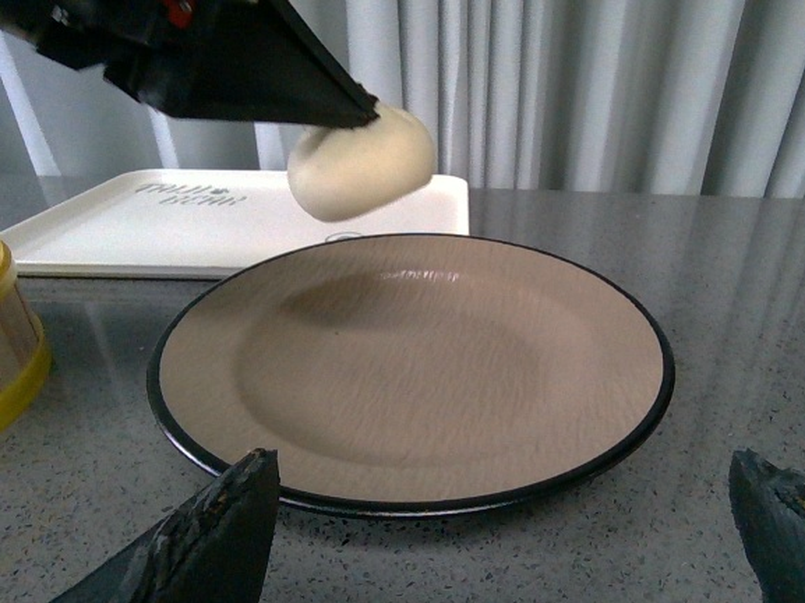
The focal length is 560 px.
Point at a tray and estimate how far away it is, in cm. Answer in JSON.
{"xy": [169, 231], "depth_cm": 49.5}
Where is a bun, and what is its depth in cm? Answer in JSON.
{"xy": [364, 164], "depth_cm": 22.7}
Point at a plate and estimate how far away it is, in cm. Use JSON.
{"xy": [420, 378], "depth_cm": 26.7}
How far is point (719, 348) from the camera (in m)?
0.336
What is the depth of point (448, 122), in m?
0.597
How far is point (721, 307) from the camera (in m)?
0.384
